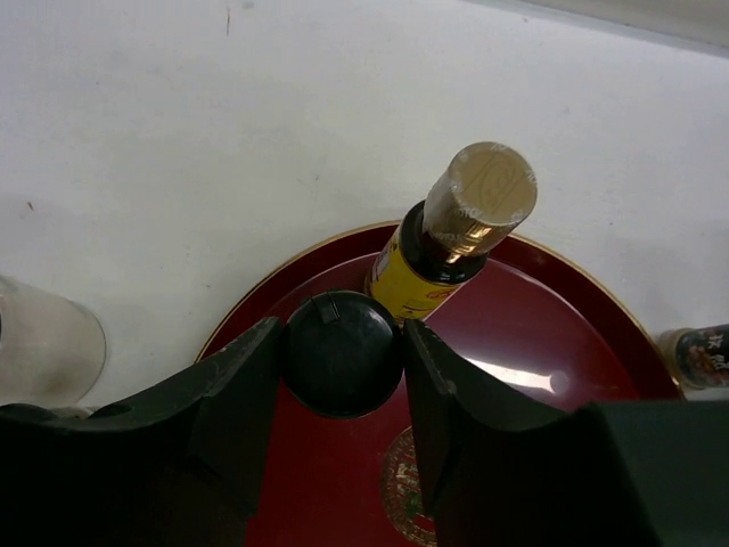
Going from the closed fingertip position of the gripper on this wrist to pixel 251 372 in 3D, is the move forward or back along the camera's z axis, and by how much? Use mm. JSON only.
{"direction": "back", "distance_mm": 39}

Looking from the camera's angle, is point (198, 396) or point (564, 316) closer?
point (198, 396)

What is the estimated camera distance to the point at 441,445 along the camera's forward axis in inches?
3.34

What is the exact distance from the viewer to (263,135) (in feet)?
0.975

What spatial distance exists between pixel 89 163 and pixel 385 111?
19.8 centimetres

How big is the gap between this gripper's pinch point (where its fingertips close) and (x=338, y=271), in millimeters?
127

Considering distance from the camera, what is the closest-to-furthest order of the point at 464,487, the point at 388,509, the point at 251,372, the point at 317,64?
the point at 464,487, the point at 251,372, the point at 388,509, the point at 317,64

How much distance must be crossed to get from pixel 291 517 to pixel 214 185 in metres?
0.203

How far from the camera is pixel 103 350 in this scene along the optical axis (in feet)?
0.820

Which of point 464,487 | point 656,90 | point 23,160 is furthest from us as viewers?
point 656,90

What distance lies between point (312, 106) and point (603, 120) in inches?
8.57

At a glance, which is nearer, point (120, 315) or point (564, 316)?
point (120, 315)

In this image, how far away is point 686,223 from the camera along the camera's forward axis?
31.7 cm

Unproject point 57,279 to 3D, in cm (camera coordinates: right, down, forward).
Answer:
(-17.6, 0.0, 25.9)

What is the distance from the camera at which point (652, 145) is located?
1.085 ft

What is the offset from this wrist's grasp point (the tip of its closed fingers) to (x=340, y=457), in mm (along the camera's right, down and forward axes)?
(-4, 84, 100)

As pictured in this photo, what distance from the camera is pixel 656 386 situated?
0.879 feet

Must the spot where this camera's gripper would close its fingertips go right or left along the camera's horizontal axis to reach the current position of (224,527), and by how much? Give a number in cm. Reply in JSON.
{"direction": "left", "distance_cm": 2.2}

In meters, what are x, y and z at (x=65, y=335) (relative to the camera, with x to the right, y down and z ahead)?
(-0.138, 0.027, 0.209)

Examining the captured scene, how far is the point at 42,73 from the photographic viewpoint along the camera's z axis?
0.290 m

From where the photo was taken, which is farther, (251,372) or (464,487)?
(251,372)

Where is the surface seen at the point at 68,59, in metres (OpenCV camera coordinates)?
(-0.193, -0.148, 0.295)

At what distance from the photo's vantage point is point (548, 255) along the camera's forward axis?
0.890 feet

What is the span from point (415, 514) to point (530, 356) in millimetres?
117

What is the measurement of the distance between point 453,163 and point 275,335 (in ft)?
0.249

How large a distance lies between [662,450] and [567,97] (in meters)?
0.365

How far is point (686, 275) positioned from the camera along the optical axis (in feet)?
1.005
